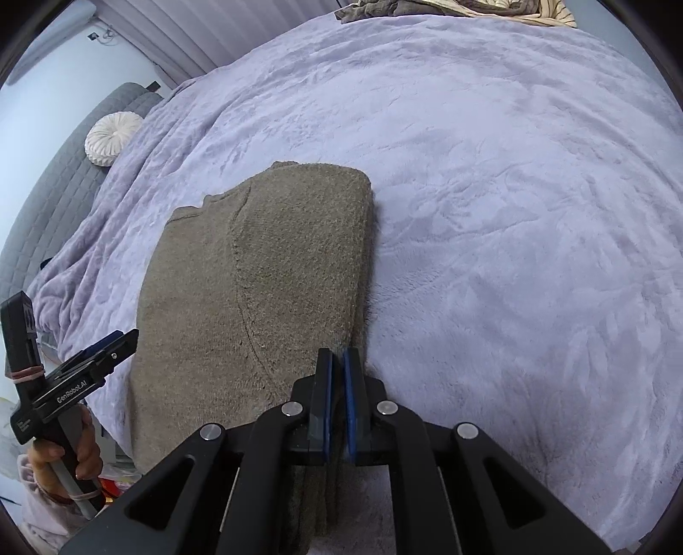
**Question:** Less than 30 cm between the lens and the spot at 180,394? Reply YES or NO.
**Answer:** YES

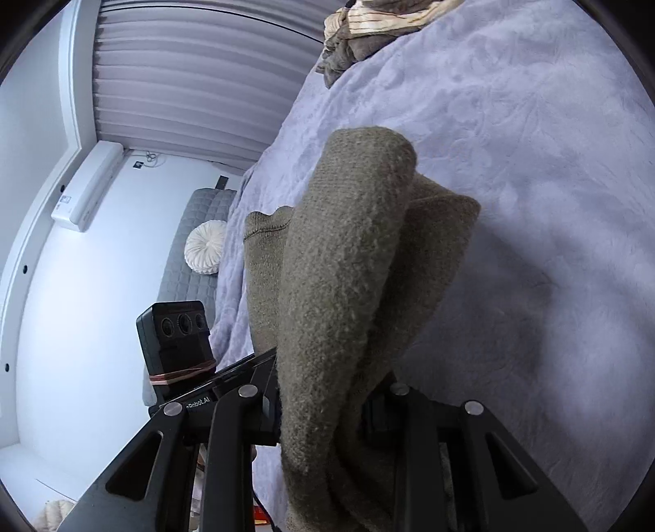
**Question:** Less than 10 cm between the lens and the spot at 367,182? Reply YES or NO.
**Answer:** YES

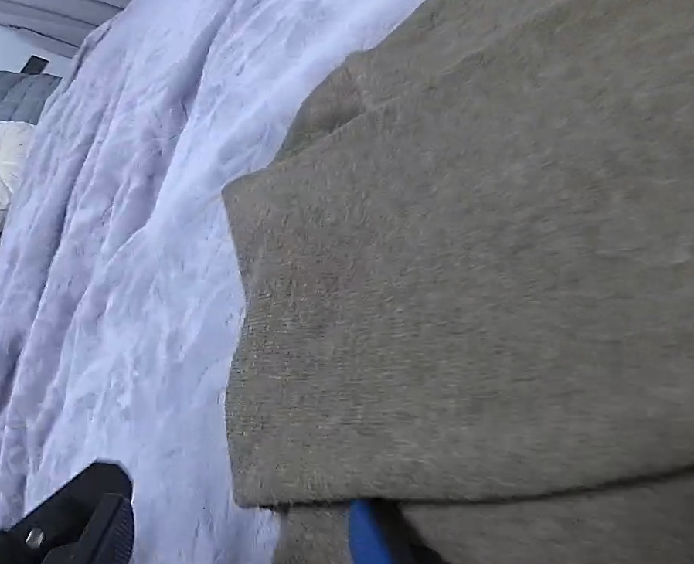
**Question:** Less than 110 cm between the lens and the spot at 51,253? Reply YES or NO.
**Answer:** YES

